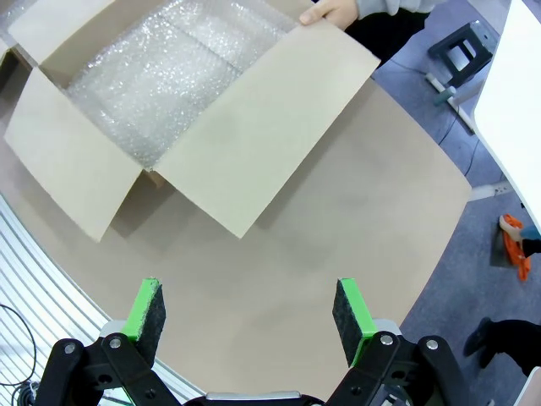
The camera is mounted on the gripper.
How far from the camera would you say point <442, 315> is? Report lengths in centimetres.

148.6 centimetres

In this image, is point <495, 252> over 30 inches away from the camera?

yes

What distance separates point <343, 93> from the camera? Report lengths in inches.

15.7 inches

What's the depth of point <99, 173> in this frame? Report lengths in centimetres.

32.0 centimetres

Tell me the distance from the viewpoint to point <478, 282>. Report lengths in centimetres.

157.1 centimetres

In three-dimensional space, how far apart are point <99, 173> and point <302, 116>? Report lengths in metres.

0.261 metres

